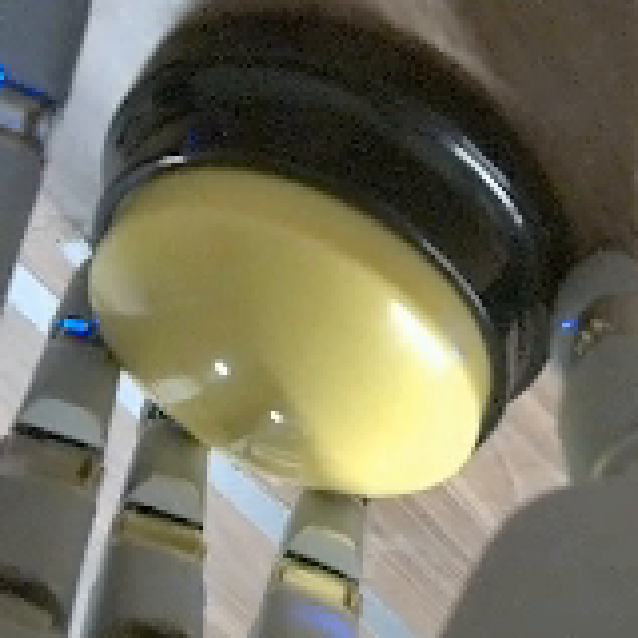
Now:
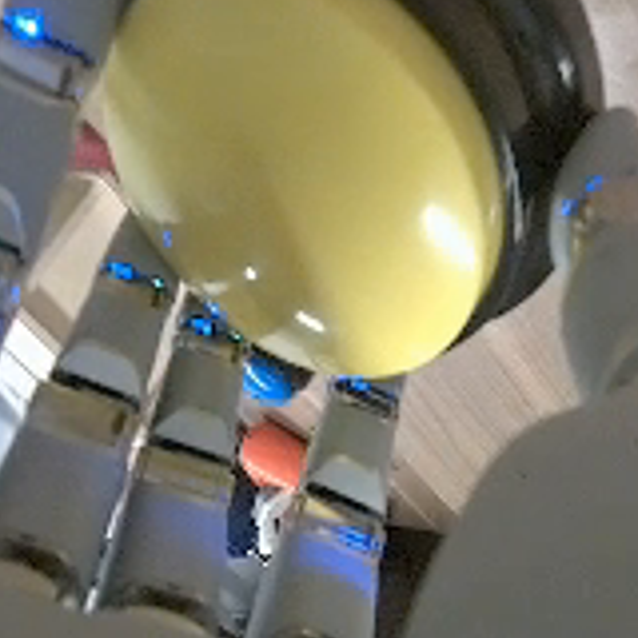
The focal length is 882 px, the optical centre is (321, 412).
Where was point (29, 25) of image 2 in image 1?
moved
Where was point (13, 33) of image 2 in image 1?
moved
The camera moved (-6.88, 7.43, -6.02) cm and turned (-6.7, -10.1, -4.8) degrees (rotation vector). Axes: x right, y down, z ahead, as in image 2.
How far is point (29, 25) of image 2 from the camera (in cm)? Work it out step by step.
Same point in image 1: it moved, so can't triangulate
Estimated depth: about 11.5 cm
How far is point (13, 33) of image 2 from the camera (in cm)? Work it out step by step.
Same point in image 1: it moved, so can't triangulate
Estimated depth: about 11.5 cm
